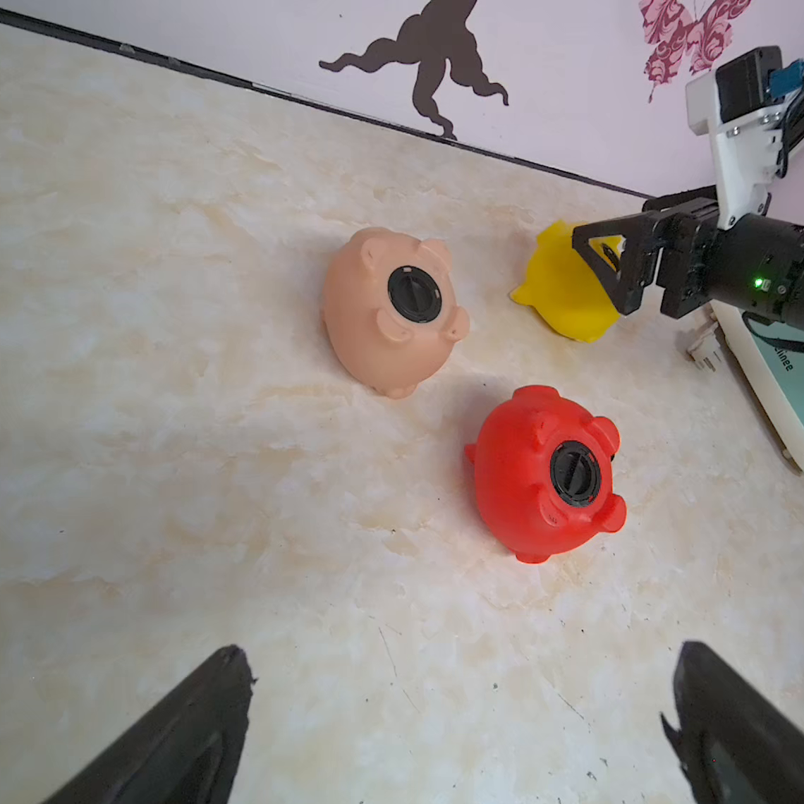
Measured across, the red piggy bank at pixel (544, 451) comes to 113 millimeters.
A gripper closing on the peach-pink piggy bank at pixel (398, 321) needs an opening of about 99 millimeters.
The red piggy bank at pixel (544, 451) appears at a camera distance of 321 millimeters.
